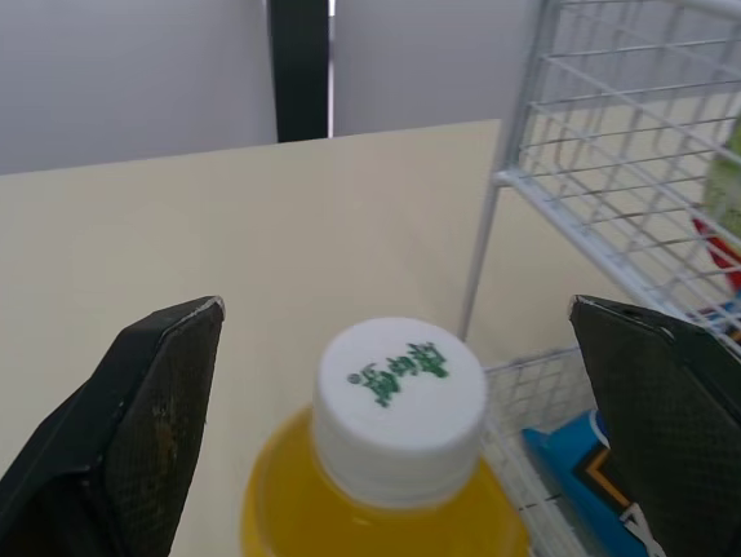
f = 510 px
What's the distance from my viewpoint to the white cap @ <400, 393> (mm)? 82 millimeters
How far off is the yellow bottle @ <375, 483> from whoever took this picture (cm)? 8.1 centimeters
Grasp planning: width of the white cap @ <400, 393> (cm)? 2.7 centimeters
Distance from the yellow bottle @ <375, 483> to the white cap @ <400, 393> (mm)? 15 millimeters
